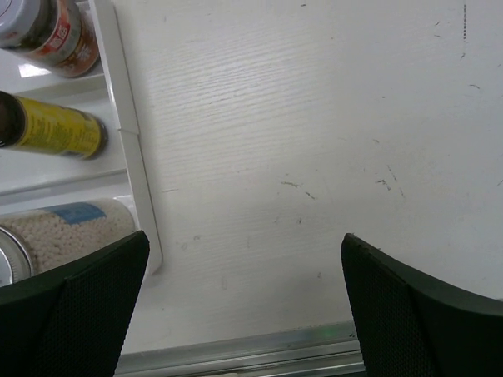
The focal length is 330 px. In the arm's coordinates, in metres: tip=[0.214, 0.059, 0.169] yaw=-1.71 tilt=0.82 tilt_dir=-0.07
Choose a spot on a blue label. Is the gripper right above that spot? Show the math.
Blue label: at (77, 212)
Going straight down, the gripper lands at: (263, 210)
Offset right in the picture ≈ -0.135 m
Offset up in the picture ≈ 0.003 m
Picture right, in the arm's axes = (cos(yaw), sin(yaw)) = (cos(-1.71), sin(-1.71)) = (-0.139, -0.990)
Picture up, in the arm's axes = (-sin(yaw), cos(yaw)) = (0.990, -0.139)
Move = offset right * picture right + offset up * picture up = -0.135 * (-0.139, -0.990) + 0.003 * (0.990, -0.139) = (0.022, 0.133) m
Goal = tip + move = (0.214, 0.059) + (0.022, 0.133) = (0.236, 0.192) m
Distance to move = sqrt(0.022^2 + 0.133^2) = 0.135 m
Lined up (within 0.02 m)? 0.135 >= 0.02, so no
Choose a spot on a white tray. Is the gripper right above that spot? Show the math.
White tray: at (27, 181)
Going straight down, the gripper lands at: (263, 210)
Offset right in the picture ≈ -0.230 m
Offset up in the picture ≈ 0.026 m
Picture right, in the arm's axes = (cos(yaw), sin(yaw)) = (cos(-1.71), sin(-1.71)) = (-0.139, -0.990)
Picture up, in the arm's axes = (-sin(yaw), cos(yaw)) = (0.990, -0.139)
Move = offset right * picture right + offset up * picture up = -0.230 * (-0.139, -0.990) + 0.026 * (0.990, -0.139) = (0.058, 0.224) m
Goal = tip + move = (0.214, 0.059) + (0.058, 0.224) = (0.272, 0.283) m
Distance to move = sqrt(0.058^2 + 0.224^2) = 0.231 m
Lined up (within 0.02 m)? 0.231 >= 0.02, so no
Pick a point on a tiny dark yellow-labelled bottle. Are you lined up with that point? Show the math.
Tiny dark yellow-labelled bottle: at (30, 125)
Going straight down, the gripper lands at: (263, 210)
Offset right in the picture ≈ -0.148 m
Offset up in the picture ≈ 0.063 m
Picture right, in the arm's axes = (cos(yaw), sin(yaw)) = (cos(-1.71), sin(-1.71)) = (-0.139, -0.990)
Picture up, in the arm's axes = (-sin(yaw), cos(yaw)) = (0.990, -0.139)
Move = offset right * picture right + offset up * picture up = -0.148 * (-0.139, -0.990) + 0.063 * (0.990, -0.139) = (0.083, 0.138) m
Goal = tip + move = (0.214, 0.059) + (0.083, 0.138) = (0.297, 0.197) m
Distance to move = sqrt(0.083^2 + 0.138^2) = 0.161 m
Lined up (within 0.02 m)? 0.161 >= 0.02, so no
